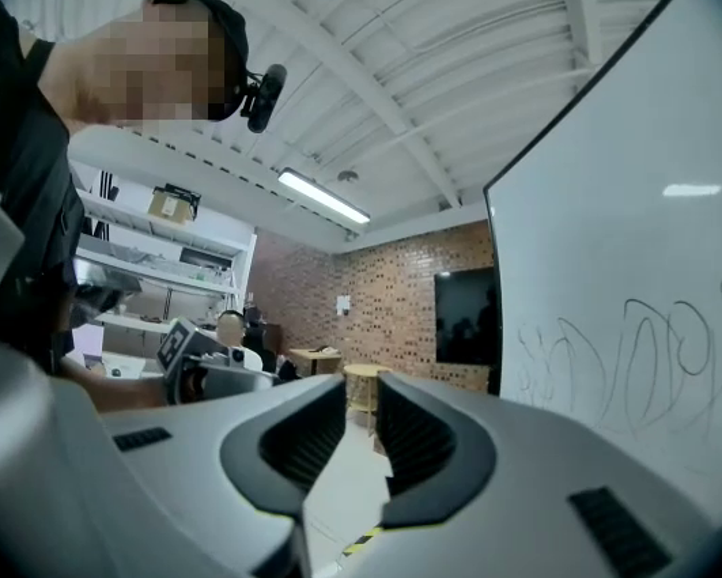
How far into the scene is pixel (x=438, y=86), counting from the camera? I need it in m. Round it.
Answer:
1.05 m
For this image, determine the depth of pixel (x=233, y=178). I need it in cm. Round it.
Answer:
221 cm
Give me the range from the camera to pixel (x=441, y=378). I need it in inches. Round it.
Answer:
85 in
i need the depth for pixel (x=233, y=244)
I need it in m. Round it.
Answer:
1.79 m
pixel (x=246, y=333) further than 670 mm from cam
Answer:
yes
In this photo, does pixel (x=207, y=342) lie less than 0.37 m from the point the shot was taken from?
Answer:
yes
